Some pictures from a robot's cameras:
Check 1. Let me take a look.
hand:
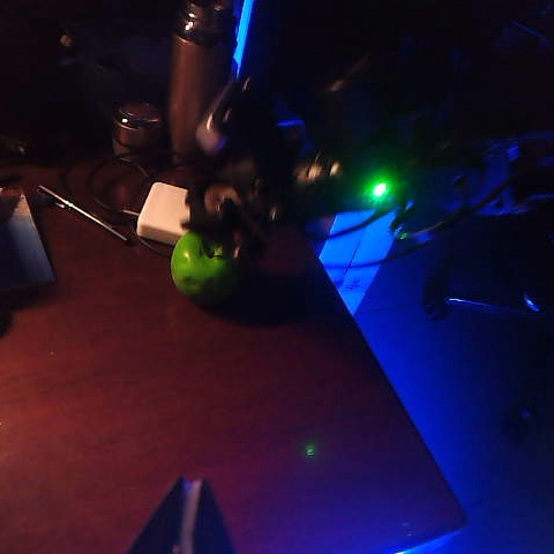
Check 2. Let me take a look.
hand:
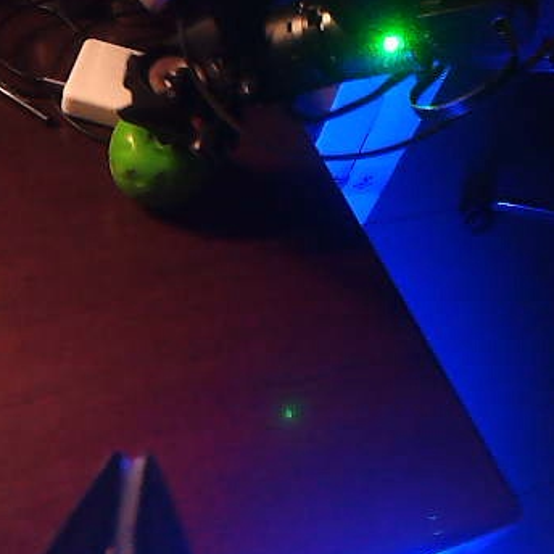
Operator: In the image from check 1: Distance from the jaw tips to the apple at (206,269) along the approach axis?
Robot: roughly 40.4 cm
